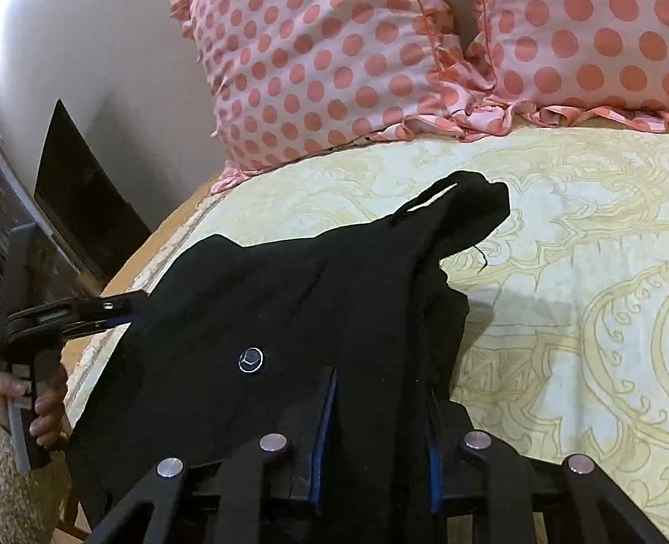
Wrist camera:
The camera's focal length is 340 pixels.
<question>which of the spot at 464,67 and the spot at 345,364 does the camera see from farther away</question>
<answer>the spot at 464,67</answer>
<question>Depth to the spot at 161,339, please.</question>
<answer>23.2 cm</answer>
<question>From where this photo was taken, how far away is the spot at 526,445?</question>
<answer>10.1 cm</answer>
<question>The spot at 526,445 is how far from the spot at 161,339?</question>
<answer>23.9 cm</answer>
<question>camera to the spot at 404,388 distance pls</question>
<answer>10.1 cm</answer>
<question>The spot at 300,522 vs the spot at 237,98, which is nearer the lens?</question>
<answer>the spot at 300,522</answer>
